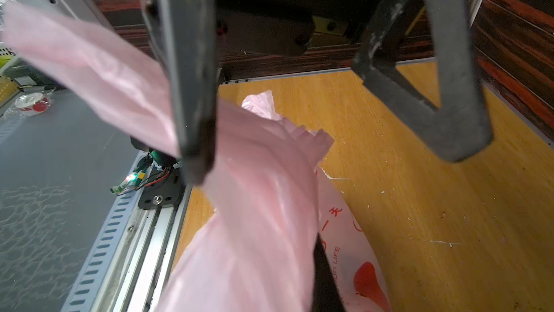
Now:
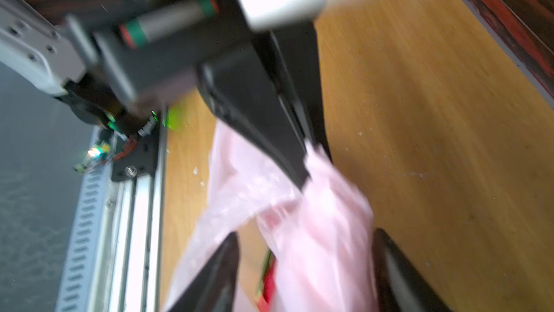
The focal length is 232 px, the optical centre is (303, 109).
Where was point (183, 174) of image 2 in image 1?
[203, 211]
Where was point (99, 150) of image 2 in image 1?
[136, 176]
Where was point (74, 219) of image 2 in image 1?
[95, 239]
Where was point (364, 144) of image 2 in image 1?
[386, 203]
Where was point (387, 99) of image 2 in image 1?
[410, 162]
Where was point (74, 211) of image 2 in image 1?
[97, 232]
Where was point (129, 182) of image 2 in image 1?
[153, 211]
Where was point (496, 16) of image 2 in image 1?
[517, 96]
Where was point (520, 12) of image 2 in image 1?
[541, 93]
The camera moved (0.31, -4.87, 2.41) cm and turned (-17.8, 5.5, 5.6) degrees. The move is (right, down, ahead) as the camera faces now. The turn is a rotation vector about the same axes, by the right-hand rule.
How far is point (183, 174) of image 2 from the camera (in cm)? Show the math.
Same point in image 1: (203, 211)
Lens distortion: small, but non-square pixels can throw off triangulation
Depth ≈ 39.5 cm
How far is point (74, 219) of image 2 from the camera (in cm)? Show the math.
Same point in image 1: (95, 239)
Lens distortion: small, but non-square pixels can throw off triangulation
Depth ≈ 36.2 cm
